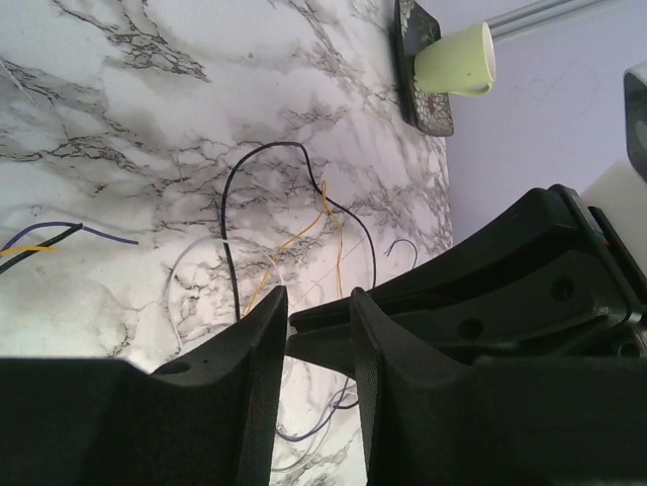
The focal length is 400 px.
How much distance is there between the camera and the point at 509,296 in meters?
0.136

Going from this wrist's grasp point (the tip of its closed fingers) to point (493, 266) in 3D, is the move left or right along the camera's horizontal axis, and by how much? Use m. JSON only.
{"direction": "right", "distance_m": 0.070}

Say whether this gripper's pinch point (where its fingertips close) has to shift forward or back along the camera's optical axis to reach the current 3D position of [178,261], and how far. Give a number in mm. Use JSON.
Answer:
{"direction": "forward", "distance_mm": 92}

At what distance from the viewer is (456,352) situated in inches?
5.75

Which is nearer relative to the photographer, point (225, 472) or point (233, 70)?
point (225, 472)

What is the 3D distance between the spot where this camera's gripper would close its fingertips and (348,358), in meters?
0.044

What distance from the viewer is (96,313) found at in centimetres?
19.9

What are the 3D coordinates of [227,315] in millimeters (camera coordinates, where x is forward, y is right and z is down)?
(271, -65, 49)

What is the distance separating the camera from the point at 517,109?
0.757 metres

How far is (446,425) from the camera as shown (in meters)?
0.043

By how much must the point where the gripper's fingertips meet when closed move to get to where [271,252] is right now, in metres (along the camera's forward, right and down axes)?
(0.163, -0.035, -0.012)

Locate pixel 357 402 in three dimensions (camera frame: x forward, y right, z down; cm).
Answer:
(40.3, 3.5, 16.1)

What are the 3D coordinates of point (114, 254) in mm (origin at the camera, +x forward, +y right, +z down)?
(210, -111, 5)

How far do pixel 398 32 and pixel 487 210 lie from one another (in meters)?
0.396

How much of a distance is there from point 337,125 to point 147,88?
0.218m

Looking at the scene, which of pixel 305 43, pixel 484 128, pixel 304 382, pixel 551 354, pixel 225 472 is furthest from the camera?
pixel 484 128

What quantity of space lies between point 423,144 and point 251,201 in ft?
1.376

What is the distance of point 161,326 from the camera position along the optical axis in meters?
0.229

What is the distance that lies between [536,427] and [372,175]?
0.457 m

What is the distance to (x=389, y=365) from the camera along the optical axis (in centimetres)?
7.6

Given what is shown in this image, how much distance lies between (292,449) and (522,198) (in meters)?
0.265

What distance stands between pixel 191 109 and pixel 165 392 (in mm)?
250

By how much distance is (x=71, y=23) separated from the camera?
0.657 ft

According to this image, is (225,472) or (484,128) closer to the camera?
(225,472)

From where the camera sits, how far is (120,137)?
21.7 cm

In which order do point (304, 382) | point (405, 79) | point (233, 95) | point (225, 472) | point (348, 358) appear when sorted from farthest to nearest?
point (405, 79)
point (304, 382)
point (233, 95)
point (348, 358)
point (225, 472)

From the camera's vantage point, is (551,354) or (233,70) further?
(233,70)
